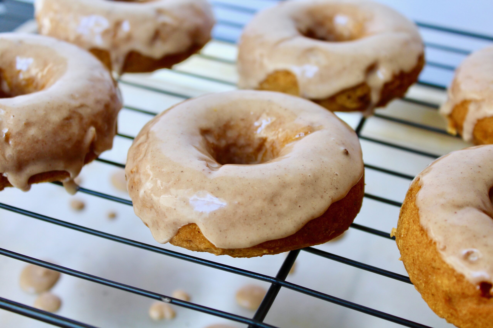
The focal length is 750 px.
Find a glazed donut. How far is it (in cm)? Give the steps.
Pixel: (245, 175)
Opposite edges: (127, 175), (362, 173)
Size in pixels = √((362 - 127)² + (175 - 173)²) = 235 px
Actual size ≈ 7.9 cm
Distance from the camera = focal length × actual size / size in pixels = 750 × 7.9 / 235 = 25.2 cm
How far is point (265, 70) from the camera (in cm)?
32.5
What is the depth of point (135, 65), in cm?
34.5
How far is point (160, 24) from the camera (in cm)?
33.8
